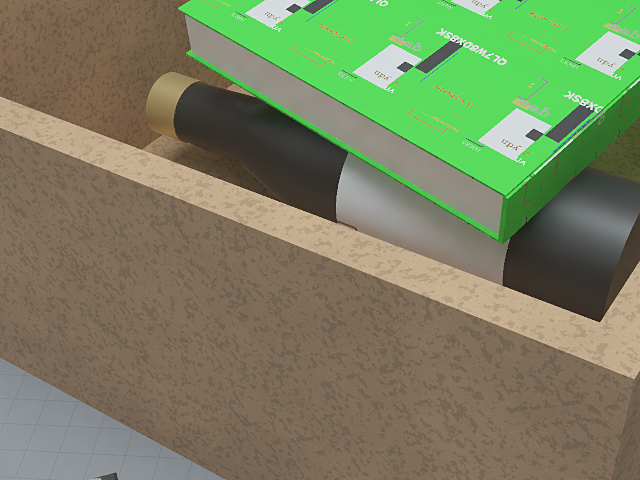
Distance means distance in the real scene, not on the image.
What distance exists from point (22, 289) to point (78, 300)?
0.031m

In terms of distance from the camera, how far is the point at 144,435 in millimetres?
374

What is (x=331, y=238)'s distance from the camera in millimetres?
268

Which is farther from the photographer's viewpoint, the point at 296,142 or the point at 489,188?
the point at 296,142

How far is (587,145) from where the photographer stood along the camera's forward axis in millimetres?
377

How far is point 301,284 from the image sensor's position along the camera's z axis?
27.4 centimetres

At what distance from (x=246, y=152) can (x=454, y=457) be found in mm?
211

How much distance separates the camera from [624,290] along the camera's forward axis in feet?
0.815

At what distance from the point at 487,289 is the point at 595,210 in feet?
0.447

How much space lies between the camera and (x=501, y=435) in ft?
0.857

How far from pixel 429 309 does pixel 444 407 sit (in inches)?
1.27

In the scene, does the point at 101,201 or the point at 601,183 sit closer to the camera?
the point at 101,201

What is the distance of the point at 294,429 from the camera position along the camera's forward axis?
12.38 inches

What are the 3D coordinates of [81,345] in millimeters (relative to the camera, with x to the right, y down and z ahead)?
(-84, 37, 363)

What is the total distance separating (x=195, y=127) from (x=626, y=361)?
280mm

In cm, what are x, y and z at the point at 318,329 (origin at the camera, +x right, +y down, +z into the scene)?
(0.0, 2.4, 28.0)

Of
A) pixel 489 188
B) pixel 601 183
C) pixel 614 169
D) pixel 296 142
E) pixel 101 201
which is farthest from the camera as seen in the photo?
pixel 614 169

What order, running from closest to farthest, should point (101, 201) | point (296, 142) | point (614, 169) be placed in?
point (101, 201)
point (296, 142)
point (614, 169)

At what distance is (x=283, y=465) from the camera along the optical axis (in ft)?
1.082

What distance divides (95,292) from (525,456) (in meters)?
0.152

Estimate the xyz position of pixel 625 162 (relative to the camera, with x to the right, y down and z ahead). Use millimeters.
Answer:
(147, -37, 494)

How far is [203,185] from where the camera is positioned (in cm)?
28.8
